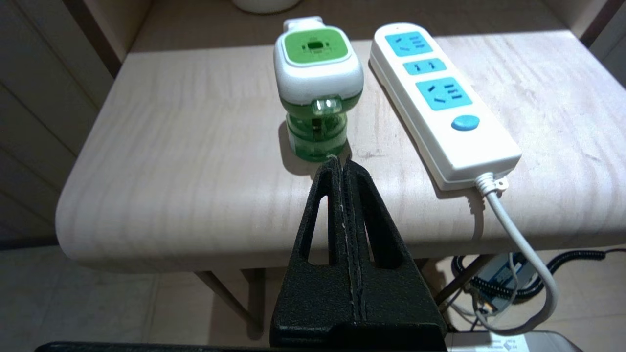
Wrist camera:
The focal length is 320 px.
Q1. Please report the distance between the lens and the point at (161, 32).
Options: 23.8 cm | 34.3 cm
A1. 34.3 cm

Q2. Please report the distance between the lens and the point at (392, 300).
Options: 3.8 cm | 7.4 cm
A2. 7.4 cm

Q3. Please report the distance between the lens and the point at (479, 234).
Options: 51.0 cm | 10.5 cm | 23.2 cm
A3. 23.2 cm

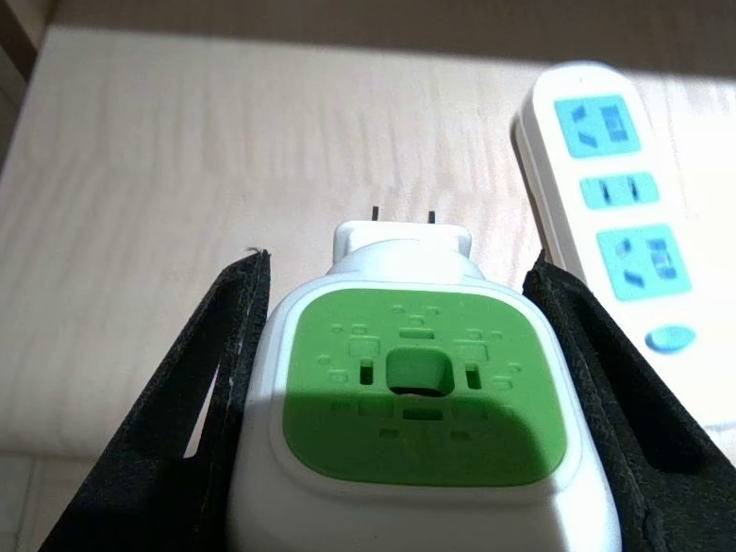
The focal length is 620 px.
Q4. Please report the distance between the lens and the point at (602, 92).
Options: 52.8 cm | 29.1 cm
A4. 29.1 cm

Q5. Please report the distance between the lens and the point at (26, 326).
Options: 147.0 cm | 47.1 cm | 83.2 cm | 26.6 cm
A5. 26.6 cm

Q6. Please report the distance between the lens and the point at (297, 175).
Options: 30.3 cm | 17.7 cm
A6. 30.3 cm

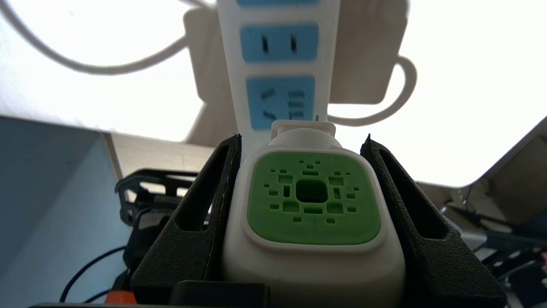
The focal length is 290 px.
Q7. Please report the distance between the lens and the point at (426, 89).
Options: 2.9 cm | 5.3 cm | 17.7 cm | 9.7 cm
A7. 17.7 cm

Q8. Please report the distance between the lens and the point at (196, 259).
Options: 6.8 cm | 13.3 cm | 3.5 cm | 26.1 cm
A8. 6.8 cm

Q9. Please report the distance between the lens and the point at (248, 244).
Options: 3.5 cm | 6.9 cm | 9.8 cm | 4.9 cm
A9. 6.9 cm

